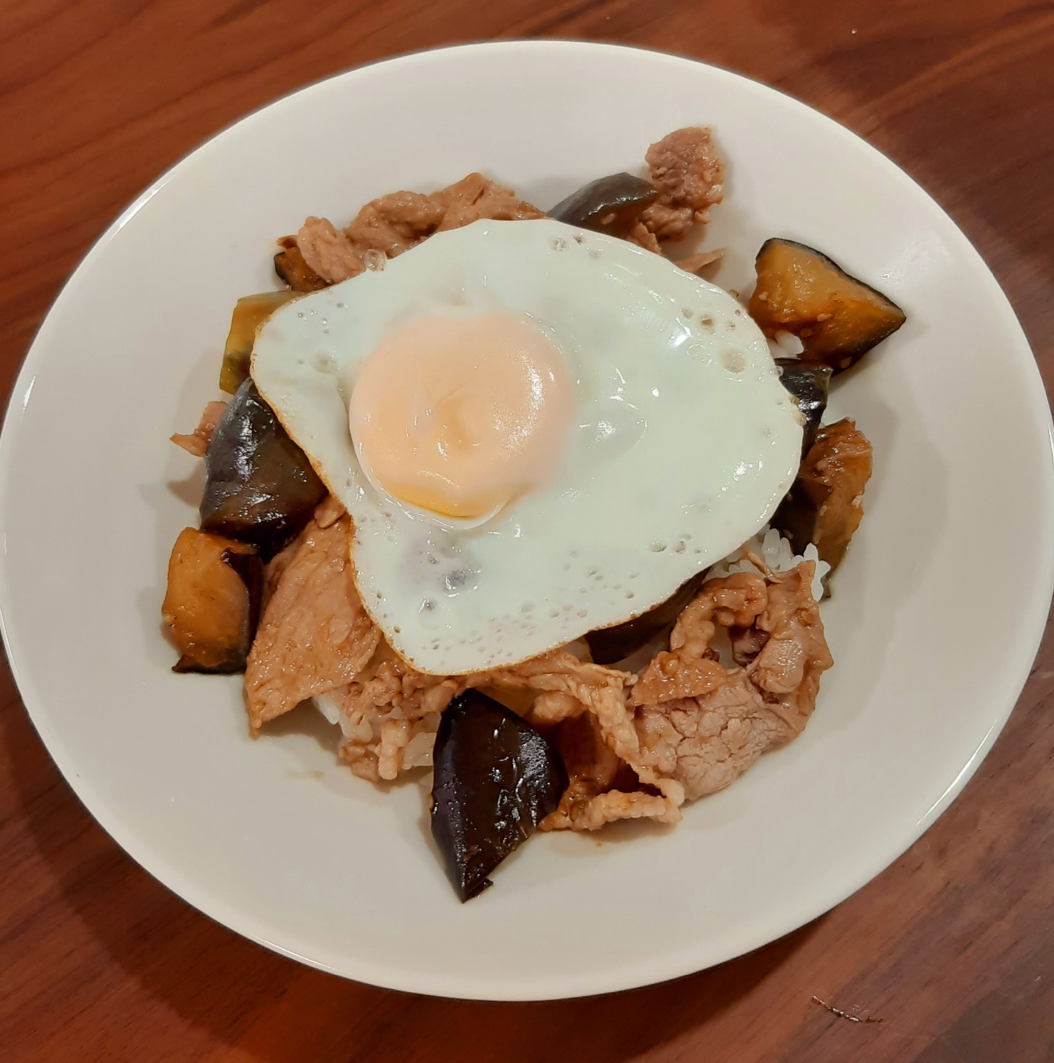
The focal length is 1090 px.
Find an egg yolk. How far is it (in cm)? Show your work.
Position in the image: (461, 414)
Opposite edges: (352, 439), (571, 386)
Size in pixels = √((571 - 352)² + (439 - 386)²) = 225 px
Real size ≈ 4.7 cm
Depth = focal length × real size / size in pixels = 1090 × 4.7 / 225 = 22.8 cm
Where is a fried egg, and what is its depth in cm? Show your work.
Position in the image: (528, 432)
Opposite edges: (278, 415), (797, 449)
Size in pixels = √((797 - 278)² + (449 - 415)²) = 520 px
Real size ≈ 11.1 cm
Depth = focal length × real size / size in pixels = 1090 × 11.1 / 520 = 23.3 cm
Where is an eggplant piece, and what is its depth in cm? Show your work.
Position in the image: (487, 788)
Opposite edges: (472, 896), (498, 703)
Size in pixels = √((498 - 472)² + (896 - 703)²) = 195 px
Real size ≈ 3.9 cm
Depth = focal length × real size / size in pixels = 1090 × 3.9 / 195 = 21.8 cm
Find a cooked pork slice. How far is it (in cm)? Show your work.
Position in the image: (403, 224)
Opposite edges: (303, 254), (514, 192)
Size in pixels = √((514 - 303)² + (254 - 192)²) = 220 px
Real size ≈ 4.9 cm
Depth = focal length × real size / size in pixels = 1090 × 4.9 / 220 = 24.3 cm
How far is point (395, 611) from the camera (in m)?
0.23
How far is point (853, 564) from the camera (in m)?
0.23
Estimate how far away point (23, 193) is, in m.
0.30
